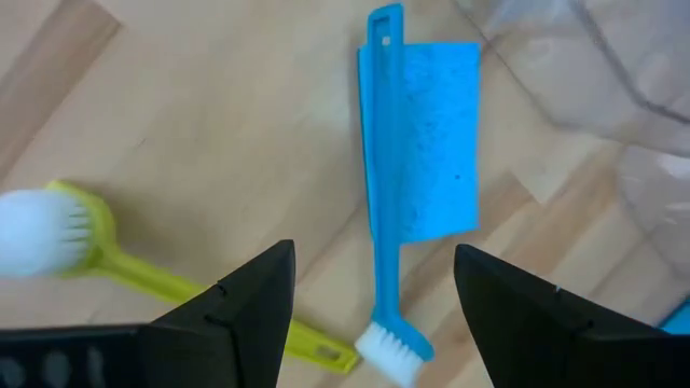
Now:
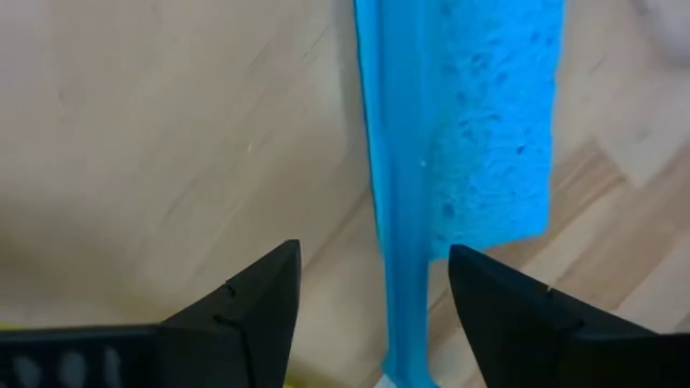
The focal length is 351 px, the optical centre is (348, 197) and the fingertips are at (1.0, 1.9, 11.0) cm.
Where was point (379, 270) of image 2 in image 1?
[371, 249]
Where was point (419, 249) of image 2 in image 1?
[395, 237]
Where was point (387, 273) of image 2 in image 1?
[375, 252]
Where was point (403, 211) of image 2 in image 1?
[386, 210]
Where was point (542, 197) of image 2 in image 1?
[473, 206]
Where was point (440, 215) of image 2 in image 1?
[409, 216]
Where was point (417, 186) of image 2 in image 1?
[394, 196]
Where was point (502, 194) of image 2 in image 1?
[447, 204]
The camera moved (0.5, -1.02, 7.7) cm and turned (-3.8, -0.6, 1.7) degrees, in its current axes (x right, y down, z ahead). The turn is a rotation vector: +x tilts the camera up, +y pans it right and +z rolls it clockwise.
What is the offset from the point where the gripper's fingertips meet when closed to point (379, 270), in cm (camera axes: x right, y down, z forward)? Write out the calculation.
Same point in image 1: (371, 249)
Lens distortion: small
With the camera's turn undone = (371, 249) rotated by (3.8, 0.6, -1.7) degrees = (376, 225)
Parallax in y = 225 - 270 = -45 px
Pixels from centre = 225 - 197 = 28 px
Depth = (focal length * move down - pixels from centre * move ahead) / parallax = (351 * (-1.02) - 28 * 7.7) / (-45) = (-358.02 - 215.6) / (-45) = -573.62 / (-45) = 12.7 cm
Right of the camera = (x - centre x) * depth / focal length = (379 - 348) * 12.7 / 351 = 1.1 cm
Down from the camera = (y - centre y) * depth / focal length = (270 - 197) * 12.7 / 351 = 2.6 cm
From the fingertips = (right, down, depth) - fingertips = (1.1, 2.6, 12.7) - (1.0, 1.9, 11.0) = (0.1, 0.7, 1.7) cm
If I closed now, would that point be between the fingertips? maybe
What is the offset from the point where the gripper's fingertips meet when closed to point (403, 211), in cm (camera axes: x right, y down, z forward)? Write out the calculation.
Same point in image 1: (386, 210)
Lens distortion: small
With the camera's turn undone = (386, 210) rotated by (3.8, 0.6, -1.7) degrees = (390, 186)
Parallax in y = 186 - 211 = -25 px
Pixels from centre = 186 - 197 = -11 px
Depth = (focal length * move down - pixels from centre * move ahead) / parallax = (351 * (-1.02) - (-11) * 7.7) / (-25) = (-358.02 - (-84.7)) / (-25) = -273.32 / (-25) = 10.9 cm
Right of the camera = (x - centre x) * depth / focal length = (403 - 348) * 10.9 / 351 = 1.7 cm
Down from the camera = (y - centre y) * depth / focal length = (211 - 197) * 10.9 / 351 = 0.4 cm
From the fingertips = (right, down, depth) - fingertips = (1.7, 0.4, 10.9) - (1.0, 1.9, 11.0) = (0.7, -1.5, -0.1) cm
If I closed now, would that point be between the fingertips? maybe
